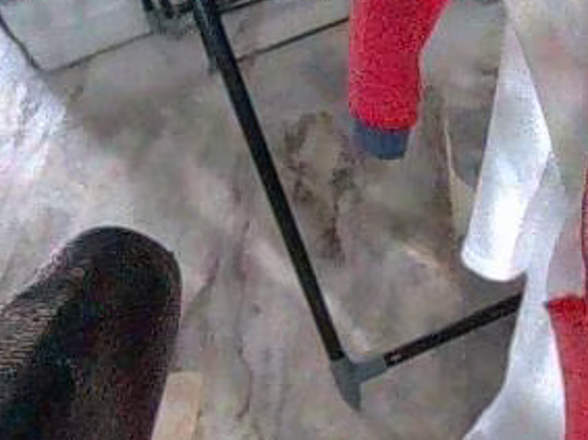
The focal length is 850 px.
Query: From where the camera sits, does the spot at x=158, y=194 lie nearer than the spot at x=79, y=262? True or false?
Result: false
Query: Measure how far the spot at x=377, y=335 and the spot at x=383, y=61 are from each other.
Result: 50.3 cm
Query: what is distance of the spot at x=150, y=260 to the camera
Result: 9.6 cm
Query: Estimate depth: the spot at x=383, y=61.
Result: 44.8 cm
